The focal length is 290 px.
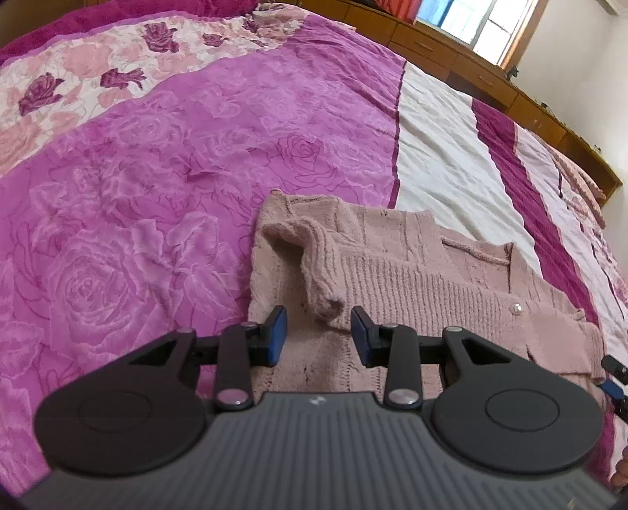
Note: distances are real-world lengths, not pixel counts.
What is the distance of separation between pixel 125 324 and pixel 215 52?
0.699 meters

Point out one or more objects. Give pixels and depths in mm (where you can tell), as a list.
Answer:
- folded-in sleeve cuff (325,302): 163 mm
- button (518,309): 227 mm
- wooden drawers (449,53): 1793 mm
- bed (157,176): 254 mm
- window (482,28)

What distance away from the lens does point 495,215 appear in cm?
43.9

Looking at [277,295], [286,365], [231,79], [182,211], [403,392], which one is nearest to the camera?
[403,392]

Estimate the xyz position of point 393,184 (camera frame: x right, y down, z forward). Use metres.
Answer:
(0.104, -0.078, 0.387)

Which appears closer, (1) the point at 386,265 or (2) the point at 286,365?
(2) the point at 286,365

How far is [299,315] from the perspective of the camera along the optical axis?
0.596 feet

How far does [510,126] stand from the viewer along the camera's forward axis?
2.804ft

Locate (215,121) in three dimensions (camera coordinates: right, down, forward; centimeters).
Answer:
(-14.0, -16.3, 35.6)

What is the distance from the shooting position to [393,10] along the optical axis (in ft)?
5.769

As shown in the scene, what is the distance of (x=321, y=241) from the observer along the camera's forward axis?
19.3 centimetres

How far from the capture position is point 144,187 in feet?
0.784

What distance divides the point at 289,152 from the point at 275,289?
20.6 centimetres

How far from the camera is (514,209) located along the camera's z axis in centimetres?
49.0

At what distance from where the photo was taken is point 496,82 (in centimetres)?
182.5

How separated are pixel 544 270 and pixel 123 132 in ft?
2.165

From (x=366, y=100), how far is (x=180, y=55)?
46.1 cm

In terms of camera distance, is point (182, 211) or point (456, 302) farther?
point (182, 211)
